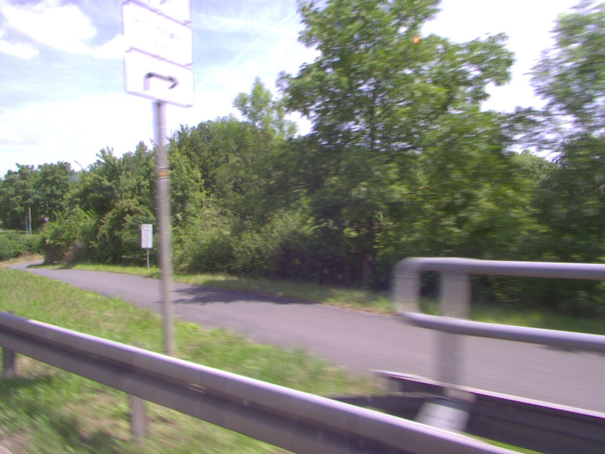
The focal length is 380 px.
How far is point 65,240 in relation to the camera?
28123 mm

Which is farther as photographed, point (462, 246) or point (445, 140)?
point (462, 246)

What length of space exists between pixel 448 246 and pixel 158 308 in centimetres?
574

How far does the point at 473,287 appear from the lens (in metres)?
6.96

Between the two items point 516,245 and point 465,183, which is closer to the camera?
point 516,245

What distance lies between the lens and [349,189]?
791cm

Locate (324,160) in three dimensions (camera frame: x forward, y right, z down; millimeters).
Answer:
(7752, 450, -1288)

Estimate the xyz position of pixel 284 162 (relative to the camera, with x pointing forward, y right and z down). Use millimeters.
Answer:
(8566, -381, -1371)

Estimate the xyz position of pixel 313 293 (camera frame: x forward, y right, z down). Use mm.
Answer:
(7695, 216, 1298)

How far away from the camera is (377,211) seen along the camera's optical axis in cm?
742

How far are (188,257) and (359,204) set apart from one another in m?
8.80

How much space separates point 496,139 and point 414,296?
3.20 m

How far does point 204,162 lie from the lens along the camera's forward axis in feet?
125

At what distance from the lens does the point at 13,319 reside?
5595 millimetres

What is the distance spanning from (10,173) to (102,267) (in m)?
69.9

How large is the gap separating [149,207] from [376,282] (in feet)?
54.3

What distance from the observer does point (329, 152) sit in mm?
7945

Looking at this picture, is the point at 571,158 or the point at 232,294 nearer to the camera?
the point at 571,158

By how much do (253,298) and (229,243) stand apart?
5137mm

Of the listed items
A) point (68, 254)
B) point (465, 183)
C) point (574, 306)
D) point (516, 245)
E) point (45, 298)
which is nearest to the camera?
point (574, 306)

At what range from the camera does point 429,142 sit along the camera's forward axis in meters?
6.71

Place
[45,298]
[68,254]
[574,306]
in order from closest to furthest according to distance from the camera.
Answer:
[574,306], [45,298], [68,254]

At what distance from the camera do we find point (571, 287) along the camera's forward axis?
571 centimetres
